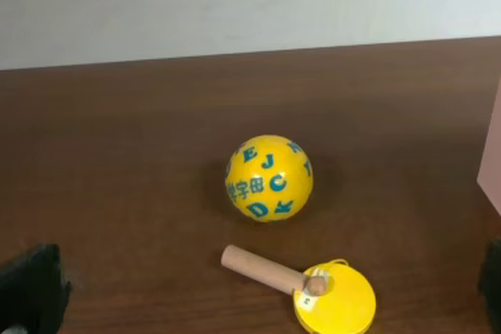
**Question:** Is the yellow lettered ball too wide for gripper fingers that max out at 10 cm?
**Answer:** Nope

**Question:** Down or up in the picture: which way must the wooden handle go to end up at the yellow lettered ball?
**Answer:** Up

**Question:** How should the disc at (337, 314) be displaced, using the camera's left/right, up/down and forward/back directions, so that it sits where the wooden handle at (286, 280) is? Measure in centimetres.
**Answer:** 3.0 cm to the left, 1.3 cm up, 1.8 cm forward

